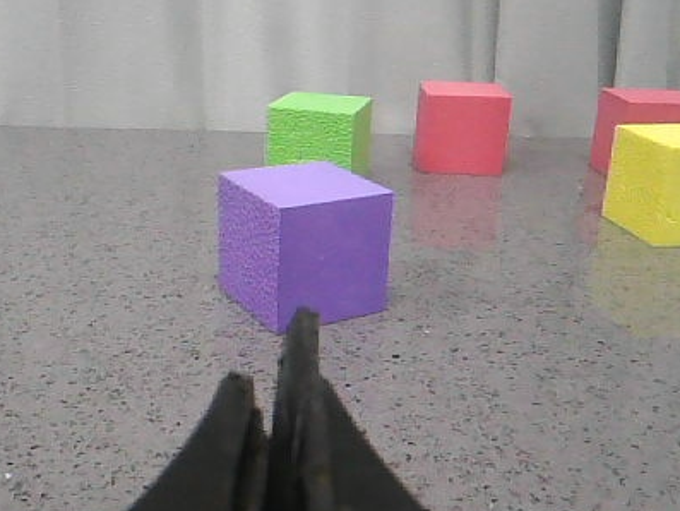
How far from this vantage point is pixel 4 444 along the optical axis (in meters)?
0.283

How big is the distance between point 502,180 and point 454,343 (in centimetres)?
28.2

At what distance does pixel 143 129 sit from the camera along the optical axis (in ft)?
2.453

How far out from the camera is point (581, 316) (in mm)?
410

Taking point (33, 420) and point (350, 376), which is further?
point (350, 376)

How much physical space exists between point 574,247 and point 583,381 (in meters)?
0.166

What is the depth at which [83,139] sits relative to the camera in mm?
695

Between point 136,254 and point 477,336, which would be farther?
point 136,254

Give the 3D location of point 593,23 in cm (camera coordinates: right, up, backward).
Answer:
(21.9, 20.2, -74.9)

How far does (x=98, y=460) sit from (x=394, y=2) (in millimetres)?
551

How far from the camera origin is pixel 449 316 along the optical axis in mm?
402

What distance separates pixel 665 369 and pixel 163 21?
0.522m

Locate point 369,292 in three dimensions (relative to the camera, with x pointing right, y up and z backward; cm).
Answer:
(1.3, -1.7, -39.2)

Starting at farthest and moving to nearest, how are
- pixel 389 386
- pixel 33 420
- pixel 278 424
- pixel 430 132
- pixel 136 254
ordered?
1. pixel 430 132
2. pixel 136 254
3. pixel 389 386
4. pixel 33 420
5. pixel 278 424

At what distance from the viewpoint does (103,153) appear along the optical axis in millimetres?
655

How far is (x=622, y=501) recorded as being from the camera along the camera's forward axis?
0.907ft

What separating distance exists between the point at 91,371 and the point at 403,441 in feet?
0.421

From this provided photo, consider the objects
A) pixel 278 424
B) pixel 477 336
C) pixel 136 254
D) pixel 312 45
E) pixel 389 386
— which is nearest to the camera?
pixel 278 424

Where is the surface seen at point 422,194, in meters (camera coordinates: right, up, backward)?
(0.057, 0.042, -0.589)

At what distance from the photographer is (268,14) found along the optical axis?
72.7 centimetres

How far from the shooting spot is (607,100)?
65.4 cm

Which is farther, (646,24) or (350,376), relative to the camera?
(646,24)

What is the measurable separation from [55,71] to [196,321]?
43.2 centimetres
